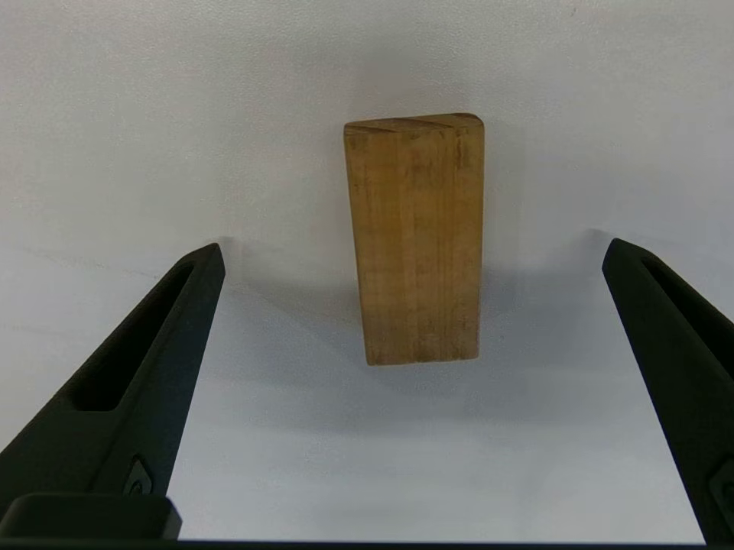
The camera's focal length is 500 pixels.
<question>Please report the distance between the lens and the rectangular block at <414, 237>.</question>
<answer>5.3 in.</answer>
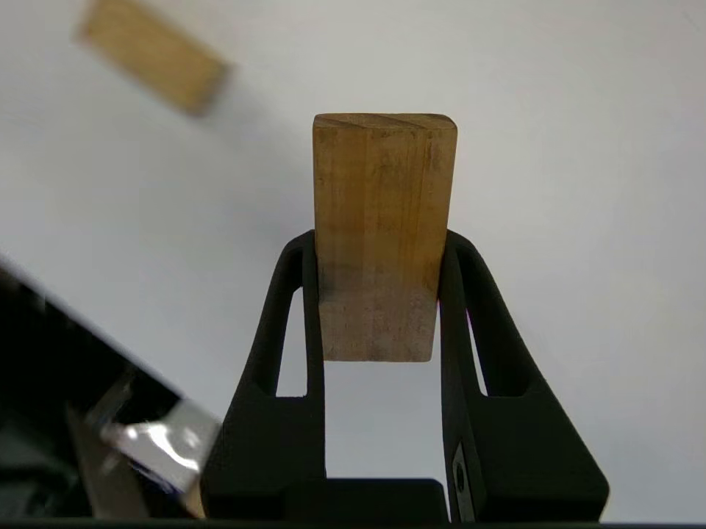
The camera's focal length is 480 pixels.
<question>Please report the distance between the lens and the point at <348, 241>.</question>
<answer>4.7 in.</answer>
